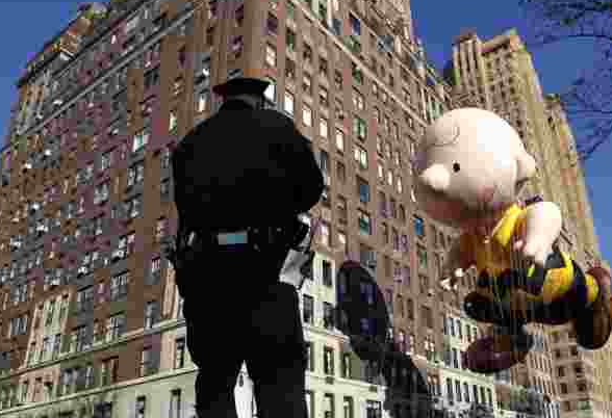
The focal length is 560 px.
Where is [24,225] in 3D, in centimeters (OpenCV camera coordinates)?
(-2618, 146, 5362)

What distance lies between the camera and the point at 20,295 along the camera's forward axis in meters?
48.6

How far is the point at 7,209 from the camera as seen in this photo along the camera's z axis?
5844 cm

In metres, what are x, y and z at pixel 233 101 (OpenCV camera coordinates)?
(-0.45, -0.68, 3.53)

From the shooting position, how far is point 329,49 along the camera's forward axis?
1753 inches

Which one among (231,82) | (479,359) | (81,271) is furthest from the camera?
(81,271)

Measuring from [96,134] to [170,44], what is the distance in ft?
35.3

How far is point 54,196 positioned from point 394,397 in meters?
34.1

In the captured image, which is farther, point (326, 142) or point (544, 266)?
point (326, 142)

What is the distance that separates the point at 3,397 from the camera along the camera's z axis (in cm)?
4425

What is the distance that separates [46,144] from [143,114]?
1819cm

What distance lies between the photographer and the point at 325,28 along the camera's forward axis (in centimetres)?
4473

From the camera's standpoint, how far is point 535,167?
36.8ft

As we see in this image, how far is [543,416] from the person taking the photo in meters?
58.5

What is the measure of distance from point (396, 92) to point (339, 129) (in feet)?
43.5

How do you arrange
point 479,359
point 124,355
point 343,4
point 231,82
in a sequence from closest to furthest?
point 231,82, point 479,359, point 124,355, point 343,4

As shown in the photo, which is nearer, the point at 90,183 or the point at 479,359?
the point at 479,359

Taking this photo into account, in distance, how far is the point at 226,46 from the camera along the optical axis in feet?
128

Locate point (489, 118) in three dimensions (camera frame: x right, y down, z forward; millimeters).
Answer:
(3486, -1732, 10535)

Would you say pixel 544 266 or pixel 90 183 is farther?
pixel 90 183

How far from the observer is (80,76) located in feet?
188

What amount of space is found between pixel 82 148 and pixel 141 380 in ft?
84.4

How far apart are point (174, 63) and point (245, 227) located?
43286 millimetres
